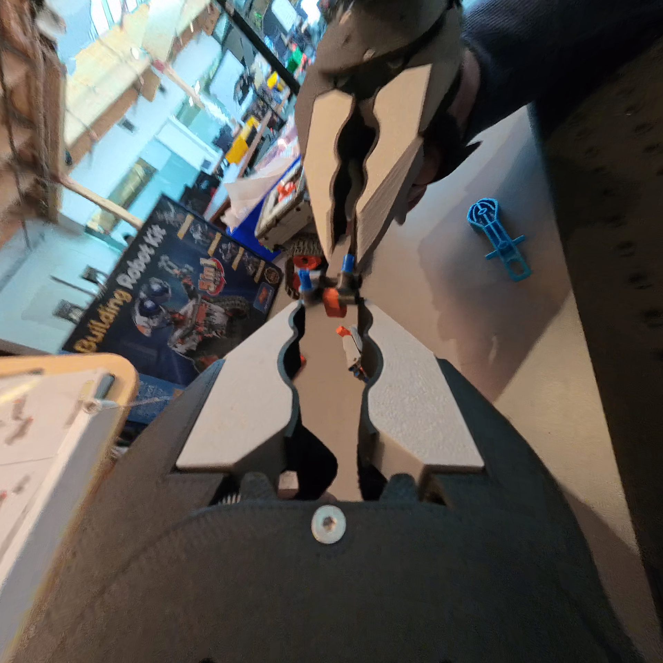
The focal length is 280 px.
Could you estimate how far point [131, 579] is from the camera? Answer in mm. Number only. 43
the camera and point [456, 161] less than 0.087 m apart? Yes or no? No.
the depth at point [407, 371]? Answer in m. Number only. 0.088
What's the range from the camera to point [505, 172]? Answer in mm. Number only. 260
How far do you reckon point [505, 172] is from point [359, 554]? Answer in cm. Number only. 32.4
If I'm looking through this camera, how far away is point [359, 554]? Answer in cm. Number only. 4.6
